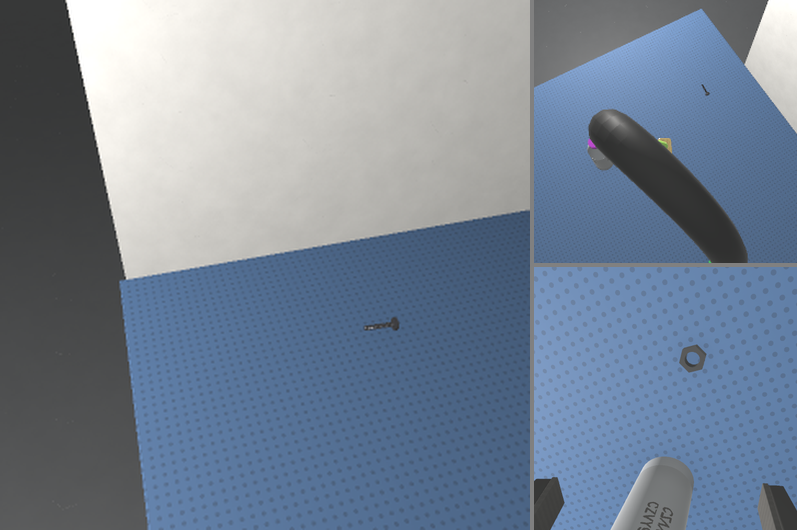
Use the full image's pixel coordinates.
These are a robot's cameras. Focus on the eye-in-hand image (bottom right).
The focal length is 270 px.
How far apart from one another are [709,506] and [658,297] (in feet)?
0.664

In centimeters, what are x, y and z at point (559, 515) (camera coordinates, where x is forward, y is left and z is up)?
(31.7, 11.6, -12.9)

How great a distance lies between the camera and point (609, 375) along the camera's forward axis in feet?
0.816

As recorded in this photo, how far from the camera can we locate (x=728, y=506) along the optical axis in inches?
10.55

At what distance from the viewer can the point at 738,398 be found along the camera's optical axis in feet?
0.756

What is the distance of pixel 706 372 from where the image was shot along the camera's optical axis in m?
0.229

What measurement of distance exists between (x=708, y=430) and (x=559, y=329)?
6.12 inches

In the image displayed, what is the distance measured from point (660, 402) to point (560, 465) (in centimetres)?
13.0

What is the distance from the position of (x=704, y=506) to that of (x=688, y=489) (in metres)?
0.048

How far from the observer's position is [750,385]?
0.224m

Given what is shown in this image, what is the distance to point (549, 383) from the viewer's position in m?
0.264

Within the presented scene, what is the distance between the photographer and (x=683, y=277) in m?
0.209

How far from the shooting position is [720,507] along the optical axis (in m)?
0.270

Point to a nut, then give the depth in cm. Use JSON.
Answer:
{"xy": [686, 364], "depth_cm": 22.2}

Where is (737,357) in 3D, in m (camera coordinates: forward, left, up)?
(0.219, -0.059, 0.034)
